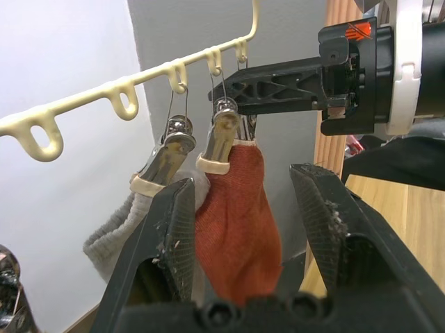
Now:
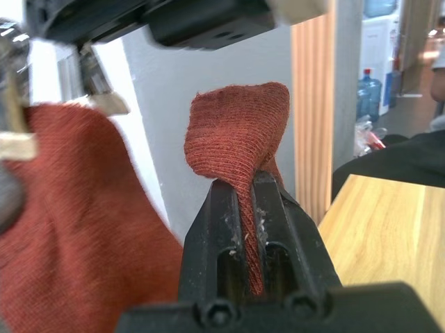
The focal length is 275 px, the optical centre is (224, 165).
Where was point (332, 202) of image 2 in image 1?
hidden
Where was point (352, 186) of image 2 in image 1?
[352, 184]
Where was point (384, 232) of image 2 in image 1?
hidden
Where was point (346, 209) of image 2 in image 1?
hidden
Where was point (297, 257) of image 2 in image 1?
on the gripper
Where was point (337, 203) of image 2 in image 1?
hidden
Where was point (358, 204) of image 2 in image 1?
hidden
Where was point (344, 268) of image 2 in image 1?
hidden
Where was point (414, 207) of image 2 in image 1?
[401, 201]
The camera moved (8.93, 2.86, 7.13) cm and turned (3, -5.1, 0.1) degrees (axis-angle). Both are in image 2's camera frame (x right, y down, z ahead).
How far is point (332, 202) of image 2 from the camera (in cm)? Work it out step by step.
Same point in image 1: hidden, so can't triangulate
Depth by eye: about 38.8 cm
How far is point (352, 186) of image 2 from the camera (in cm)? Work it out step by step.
Same point in image 1: (352, 184)
Lens distortion: small
Corrected for the turn = (352, 184) rotated by (-3, 5.1, -0.1) degrees = (384, 200)
Disparity in x = 384 - 352 = 32 px
Pixels from centre = 384 - 224 = 160 px
Depth = (focal length * move right - pixels from centre * move ahead) / disparity = (275 * 8.93 - 160 * 7.13) / 32 = (2455.75 - 1140.8) / 32 = 1314.95 / 32 = 41.1 cm
